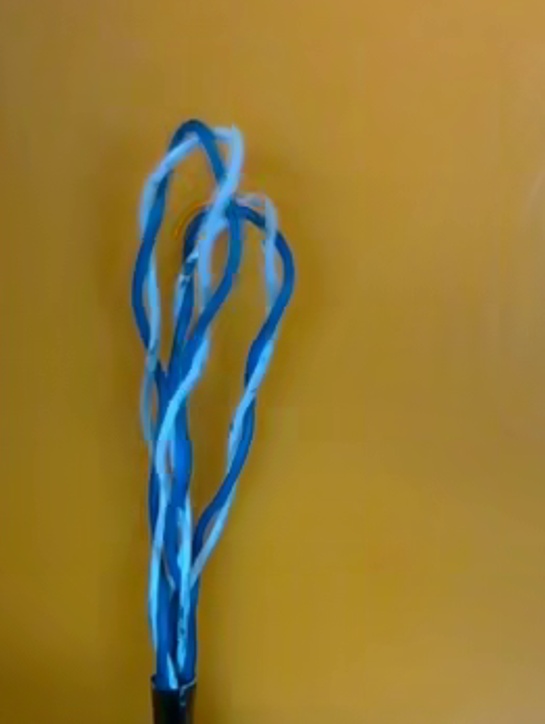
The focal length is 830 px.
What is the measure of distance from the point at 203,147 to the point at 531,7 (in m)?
0.037

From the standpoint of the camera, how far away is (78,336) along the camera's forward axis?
0.095 meters

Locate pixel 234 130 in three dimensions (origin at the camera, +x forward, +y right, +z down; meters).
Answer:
(0.093, -0.004, -0.025)

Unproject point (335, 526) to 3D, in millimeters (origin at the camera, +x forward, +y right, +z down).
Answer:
(100, 7, 20)

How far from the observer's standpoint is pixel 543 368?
0.325ft

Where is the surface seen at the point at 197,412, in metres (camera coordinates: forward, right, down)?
(0.096, -0.009, 0.006)

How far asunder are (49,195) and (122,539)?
0.135 feet

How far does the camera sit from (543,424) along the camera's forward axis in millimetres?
100

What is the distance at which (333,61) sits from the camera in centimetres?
9.3

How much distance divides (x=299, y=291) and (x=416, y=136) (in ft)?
0.068

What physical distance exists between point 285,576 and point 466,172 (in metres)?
0.051

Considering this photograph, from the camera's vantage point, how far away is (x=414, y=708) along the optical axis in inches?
4.07

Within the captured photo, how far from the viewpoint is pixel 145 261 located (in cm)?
9.4

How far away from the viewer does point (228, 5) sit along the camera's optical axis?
91mm

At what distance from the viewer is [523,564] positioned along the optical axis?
10.2 cm

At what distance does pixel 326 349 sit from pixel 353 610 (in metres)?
0.033

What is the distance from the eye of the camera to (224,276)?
0.094 m

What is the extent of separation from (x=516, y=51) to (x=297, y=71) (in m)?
0.023
